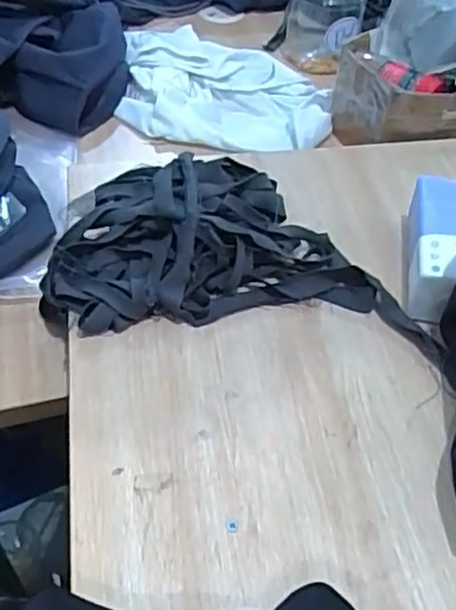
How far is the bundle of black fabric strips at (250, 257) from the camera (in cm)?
54.1
